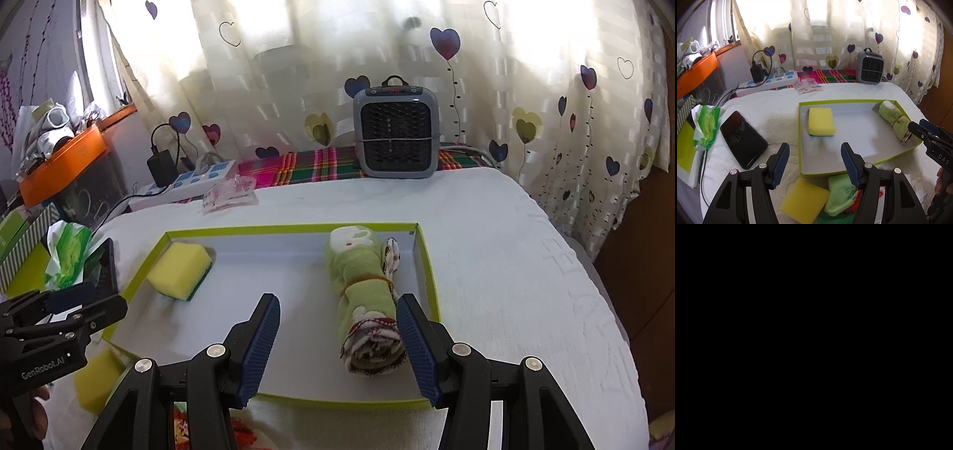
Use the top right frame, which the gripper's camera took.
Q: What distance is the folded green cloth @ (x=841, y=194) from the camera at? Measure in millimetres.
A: 113
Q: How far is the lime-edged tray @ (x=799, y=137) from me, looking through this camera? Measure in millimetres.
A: 176
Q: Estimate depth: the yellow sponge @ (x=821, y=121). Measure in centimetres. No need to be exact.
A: 19
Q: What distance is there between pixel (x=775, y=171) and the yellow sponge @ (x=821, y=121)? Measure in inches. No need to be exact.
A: 5
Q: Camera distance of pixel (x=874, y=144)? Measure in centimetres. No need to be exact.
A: 19
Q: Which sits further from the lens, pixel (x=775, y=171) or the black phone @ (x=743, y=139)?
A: black phone @ (x=743, y=139)
